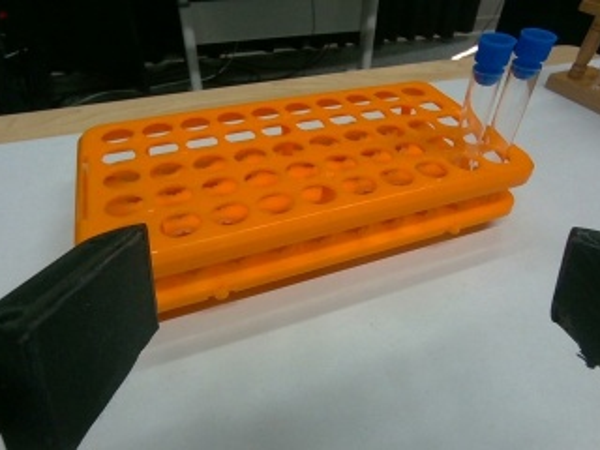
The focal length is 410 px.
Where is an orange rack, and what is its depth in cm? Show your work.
Position in the image: (278, 188)
Endpoints: (76, 228), (523, 153)
Size in pixels = sqrt((523 - 76)**2 + (228 - 153)**2) = 453 px
Actual size ~ 24.1 cm
Depth = focal length * actual size / size in pixels = 410 * 24.1 / 453 = 21.8 cm
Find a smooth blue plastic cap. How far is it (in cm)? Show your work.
Position in the image: (537, 40)
Endpoints: (520, 39), (550, 50)
Size in pixels = sqrt((550 - 520)**2 + (50 - 39)**2) = 32 px
Actual size ~ 1.5 cm
Depth = focal length * actual size / size in pixels = 410 * 1.5 / 32 = 19.2 cm
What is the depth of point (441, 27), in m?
2.401
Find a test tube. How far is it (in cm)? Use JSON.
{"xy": [495, 42], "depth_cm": 18.3}
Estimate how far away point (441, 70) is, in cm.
51.4
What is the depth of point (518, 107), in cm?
21.3
